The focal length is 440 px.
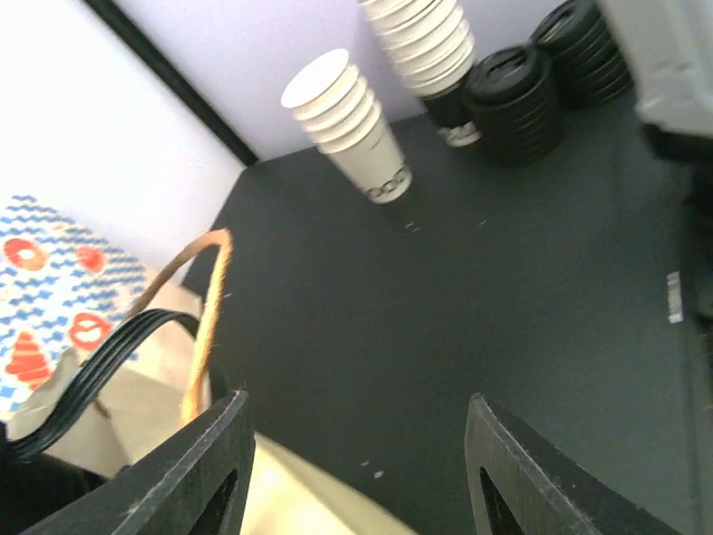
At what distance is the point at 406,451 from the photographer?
1.247 ft

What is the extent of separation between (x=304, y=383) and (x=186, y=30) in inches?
24.18

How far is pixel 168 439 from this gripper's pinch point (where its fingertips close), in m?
0.04

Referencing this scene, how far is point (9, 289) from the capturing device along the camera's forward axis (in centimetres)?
42.6

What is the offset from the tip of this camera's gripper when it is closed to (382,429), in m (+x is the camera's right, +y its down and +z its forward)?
(0.022, 0.114, 0.308)

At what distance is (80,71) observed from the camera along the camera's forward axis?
67.7cm

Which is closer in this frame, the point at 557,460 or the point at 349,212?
the point at 557,460

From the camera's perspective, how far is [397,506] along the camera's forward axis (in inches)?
14.06

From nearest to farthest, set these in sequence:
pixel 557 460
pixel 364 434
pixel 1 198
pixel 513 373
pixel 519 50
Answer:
1. pixel 557 460
2. pixel 513 373
3. pixel 364 434
4. pixel 519 50
5. pixel 1 198

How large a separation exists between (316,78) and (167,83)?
17.56 inches

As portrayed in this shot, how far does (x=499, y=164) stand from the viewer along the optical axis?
20.17 inches

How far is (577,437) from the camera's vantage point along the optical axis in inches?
12.46

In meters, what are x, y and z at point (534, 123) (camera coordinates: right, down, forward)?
(0.183, -0.153, 0.452)

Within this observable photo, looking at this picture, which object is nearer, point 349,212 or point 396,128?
point 349,212

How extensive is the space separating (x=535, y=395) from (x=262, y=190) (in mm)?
605

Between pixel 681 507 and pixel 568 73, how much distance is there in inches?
15.95

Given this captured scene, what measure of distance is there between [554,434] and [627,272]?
14.9 centimetres

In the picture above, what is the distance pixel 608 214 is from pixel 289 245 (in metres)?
0.42

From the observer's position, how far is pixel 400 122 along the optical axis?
2.235 ft

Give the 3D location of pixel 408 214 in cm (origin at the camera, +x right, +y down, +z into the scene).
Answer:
(6.3, -7.0, 55.0)

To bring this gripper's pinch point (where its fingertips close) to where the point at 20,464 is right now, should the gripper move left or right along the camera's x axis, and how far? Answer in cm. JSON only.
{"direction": "left", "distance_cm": 7.8}

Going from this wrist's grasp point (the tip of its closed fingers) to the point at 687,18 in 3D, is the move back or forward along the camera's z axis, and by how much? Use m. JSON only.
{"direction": "forward", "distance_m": 0.084}

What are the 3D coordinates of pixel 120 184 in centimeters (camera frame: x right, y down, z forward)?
(-39.2, -14.2, 71.7)

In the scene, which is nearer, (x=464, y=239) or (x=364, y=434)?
(x=364, y=434)

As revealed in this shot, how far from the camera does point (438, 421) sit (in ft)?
1.25

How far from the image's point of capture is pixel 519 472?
0.226ft

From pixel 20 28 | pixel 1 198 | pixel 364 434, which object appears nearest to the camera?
pixel 364 434
